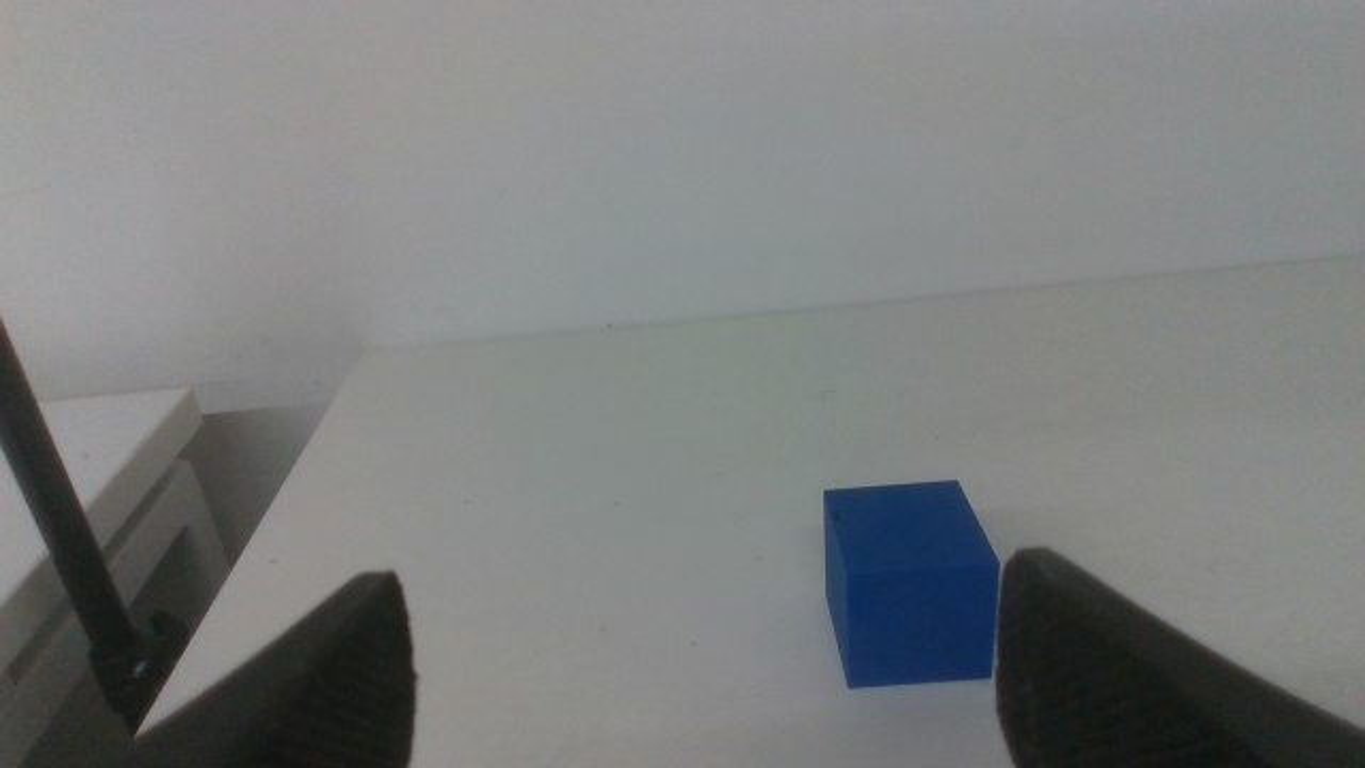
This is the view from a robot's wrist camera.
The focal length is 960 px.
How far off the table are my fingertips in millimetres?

178

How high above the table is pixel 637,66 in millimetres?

172

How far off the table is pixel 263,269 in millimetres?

71

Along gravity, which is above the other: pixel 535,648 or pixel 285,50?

pixel 285,50

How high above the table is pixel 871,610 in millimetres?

36

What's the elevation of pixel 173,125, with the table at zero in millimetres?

167

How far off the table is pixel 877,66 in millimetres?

157

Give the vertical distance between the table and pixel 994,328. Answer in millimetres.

0

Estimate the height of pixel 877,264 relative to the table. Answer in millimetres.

31

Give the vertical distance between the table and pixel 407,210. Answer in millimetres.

100

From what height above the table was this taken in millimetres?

259

